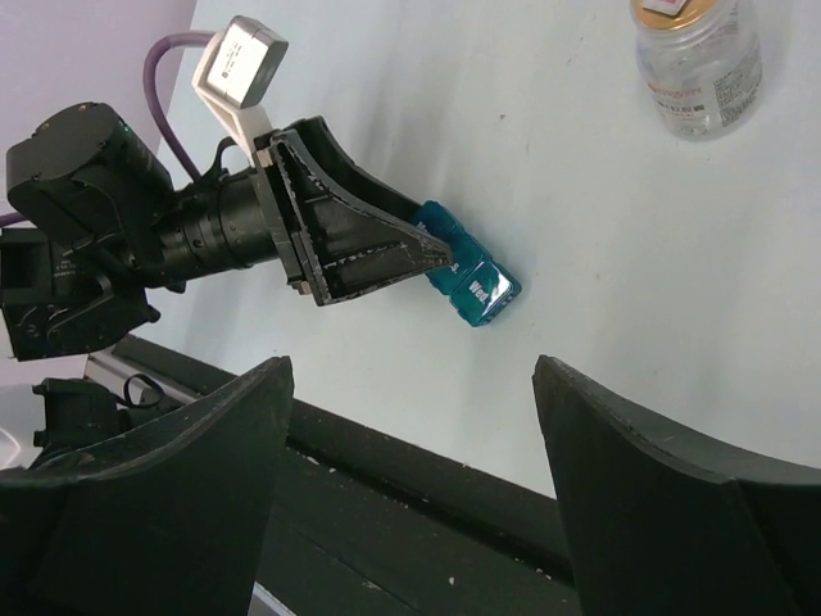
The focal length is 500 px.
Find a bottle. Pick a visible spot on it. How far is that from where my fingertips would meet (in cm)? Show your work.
Where the fingertips would meet: at (412, 368), depth ≈ 14.9 cm
Bottle: at (697, 48), depth ≈ 21.7 cm
Forward = object depth − fingertip depth = 21.7 − 14.9 = 6.8 cm
Right of the fingertips ≈ 12.4 cm
Down from the fingertips ≈ -13.2 cm
Straight-line distance = √(forward² + right² + down²) = √(6.8² + 12.4² + (-13.2)²) = 19.3 cm
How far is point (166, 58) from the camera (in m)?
0.752
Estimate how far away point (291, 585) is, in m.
0.398
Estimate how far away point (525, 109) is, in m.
0.347
